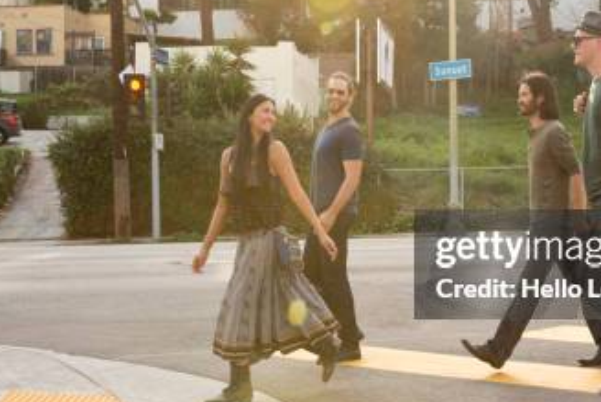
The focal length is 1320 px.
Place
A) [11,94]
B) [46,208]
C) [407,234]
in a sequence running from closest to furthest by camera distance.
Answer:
1. [407,234]
2. [46,208]
3. [11,94]

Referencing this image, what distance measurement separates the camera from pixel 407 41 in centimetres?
5369

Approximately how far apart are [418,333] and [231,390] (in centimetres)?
302

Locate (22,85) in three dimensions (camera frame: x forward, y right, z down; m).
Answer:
(61.48, -12.91, -5.37)

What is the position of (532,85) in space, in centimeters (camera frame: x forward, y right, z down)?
(797, 140, -70)

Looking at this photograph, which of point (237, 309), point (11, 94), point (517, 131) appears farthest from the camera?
point (11, 94)

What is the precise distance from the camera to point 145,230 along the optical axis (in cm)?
3129

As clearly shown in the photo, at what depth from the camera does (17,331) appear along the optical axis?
36.8 feet

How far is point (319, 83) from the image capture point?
165 feet

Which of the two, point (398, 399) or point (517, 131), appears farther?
point (517, 131)

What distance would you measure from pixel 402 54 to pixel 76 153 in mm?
25673

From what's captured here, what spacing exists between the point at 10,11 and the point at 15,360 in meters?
57.2

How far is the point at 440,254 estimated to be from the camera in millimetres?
12337

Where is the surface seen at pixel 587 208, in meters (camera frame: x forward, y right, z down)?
(7.63, 1.65, 0.04)

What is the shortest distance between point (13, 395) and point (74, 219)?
23531 mm

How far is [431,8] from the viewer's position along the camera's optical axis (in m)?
54.9

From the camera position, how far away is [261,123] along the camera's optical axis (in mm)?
7518

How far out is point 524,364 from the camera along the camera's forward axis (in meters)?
8.64

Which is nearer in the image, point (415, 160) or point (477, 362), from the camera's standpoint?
point (477, 362)

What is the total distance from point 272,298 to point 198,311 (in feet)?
15.2

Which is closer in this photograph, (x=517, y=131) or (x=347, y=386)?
(x=347, y=386)

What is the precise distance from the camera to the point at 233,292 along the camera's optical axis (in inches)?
293

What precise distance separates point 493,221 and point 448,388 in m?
22.0
